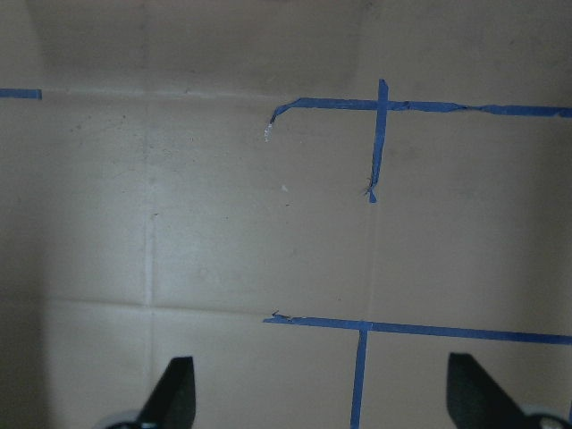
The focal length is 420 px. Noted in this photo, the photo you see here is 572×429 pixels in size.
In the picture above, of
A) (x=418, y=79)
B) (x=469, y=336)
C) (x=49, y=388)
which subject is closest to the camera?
(x=418, y=79)

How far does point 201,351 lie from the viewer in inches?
19.11

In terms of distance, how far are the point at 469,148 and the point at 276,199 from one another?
0.21 m

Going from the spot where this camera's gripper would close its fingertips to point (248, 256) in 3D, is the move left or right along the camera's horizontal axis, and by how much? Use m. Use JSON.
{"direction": "left", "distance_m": 0.056}

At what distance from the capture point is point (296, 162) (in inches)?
17.58

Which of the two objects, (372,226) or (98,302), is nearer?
(372,226)

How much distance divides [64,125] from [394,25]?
36.9cm

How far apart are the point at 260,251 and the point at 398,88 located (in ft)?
0.74

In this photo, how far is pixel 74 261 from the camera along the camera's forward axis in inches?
18.97

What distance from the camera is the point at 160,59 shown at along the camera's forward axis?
0.44 m

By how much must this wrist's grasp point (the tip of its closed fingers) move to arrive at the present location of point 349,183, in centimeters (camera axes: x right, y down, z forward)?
(5.5, -9.1, 28.5)

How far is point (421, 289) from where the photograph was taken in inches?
17.92

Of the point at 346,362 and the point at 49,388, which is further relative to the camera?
the point at 49,388

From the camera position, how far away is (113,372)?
498 mm

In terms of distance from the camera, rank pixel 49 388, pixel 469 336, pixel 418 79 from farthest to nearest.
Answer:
1. pixel 49 388
2. pixel 469 336
3. pixel 418 79

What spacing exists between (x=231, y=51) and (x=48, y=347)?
1.338 feet

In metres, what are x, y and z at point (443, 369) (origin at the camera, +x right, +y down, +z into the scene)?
(0.175, 0.174, 0.466)

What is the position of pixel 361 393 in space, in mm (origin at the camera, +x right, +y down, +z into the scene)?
(85, 206, 477)

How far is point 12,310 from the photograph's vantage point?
19.56 inches

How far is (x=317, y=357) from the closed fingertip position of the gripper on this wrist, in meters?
0.33

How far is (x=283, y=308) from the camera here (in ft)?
1.54

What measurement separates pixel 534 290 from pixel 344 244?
0.21 meters

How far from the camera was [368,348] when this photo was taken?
0.47 meters

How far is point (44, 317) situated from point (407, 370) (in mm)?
430

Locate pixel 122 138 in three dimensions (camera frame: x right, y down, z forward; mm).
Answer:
(-181, -84, 457)

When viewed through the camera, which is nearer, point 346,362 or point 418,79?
point 418,79

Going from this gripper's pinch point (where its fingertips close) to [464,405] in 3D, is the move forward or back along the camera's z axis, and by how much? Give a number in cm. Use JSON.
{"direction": "back", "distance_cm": 2.9}
